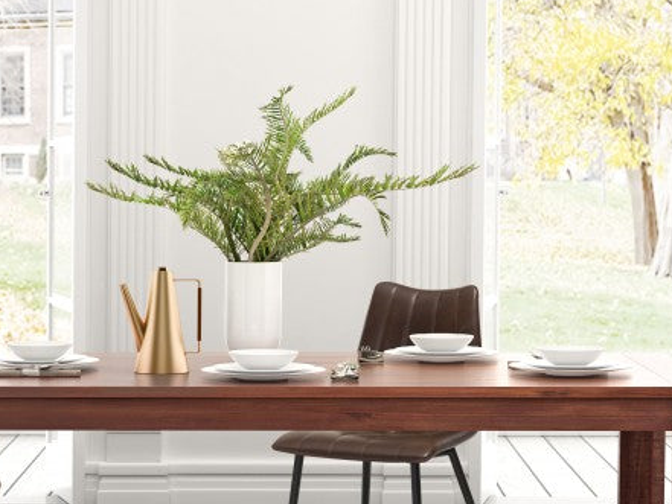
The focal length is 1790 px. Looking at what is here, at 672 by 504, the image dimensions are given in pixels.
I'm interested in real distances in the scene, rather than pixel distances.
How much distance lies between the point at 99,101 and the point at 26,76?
2912mm

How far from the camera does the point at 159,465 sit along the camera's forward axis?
5914 millimetres

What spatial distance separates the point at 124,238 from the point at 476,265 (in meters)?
1.16

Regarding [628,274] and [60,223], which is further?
[628,274]

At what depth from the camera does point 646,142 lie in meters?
10.5

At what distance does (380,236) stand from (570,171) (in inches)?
197

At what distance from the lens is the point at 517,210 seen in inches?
428

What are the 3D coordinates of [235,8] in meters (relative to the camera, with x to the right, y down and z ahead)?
(-0.33, -0.80, 5.91)

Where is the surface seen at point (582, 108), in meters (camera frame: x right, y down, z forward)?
(1.44, -0.83, 10.49)

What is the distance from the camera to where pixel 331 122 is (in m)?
5.93

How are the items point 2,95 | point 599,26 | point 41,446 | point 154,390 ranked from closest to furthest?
point 154,390
point 41,446
point 2,95
point 599,26

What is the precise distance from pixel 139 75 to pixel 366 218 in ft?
2.87

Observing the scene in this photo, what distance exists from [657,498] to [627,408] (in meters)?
0.60

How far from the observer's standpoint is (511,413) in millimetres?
3406

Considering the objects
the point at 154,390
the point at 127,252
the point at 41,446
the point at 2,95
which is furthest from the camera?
the point at 2,95

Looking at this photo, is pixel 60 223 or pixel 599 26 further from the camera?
pixel 599 26

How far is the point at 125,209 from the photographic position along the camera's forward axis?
5.87 metres

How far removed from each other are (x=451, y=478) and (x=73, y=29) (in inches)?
76.0

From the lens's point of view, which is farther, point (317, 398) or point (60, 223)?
point (60, 223)

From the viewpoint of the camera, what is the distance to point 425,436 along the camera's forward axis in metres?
4.73

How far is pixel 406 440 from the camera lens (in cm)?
468

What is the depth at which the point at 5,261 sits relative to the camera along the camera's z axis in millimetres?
9020

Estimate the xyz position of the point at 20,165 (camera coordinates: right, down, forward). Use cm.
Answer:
(-157, -43, 891)
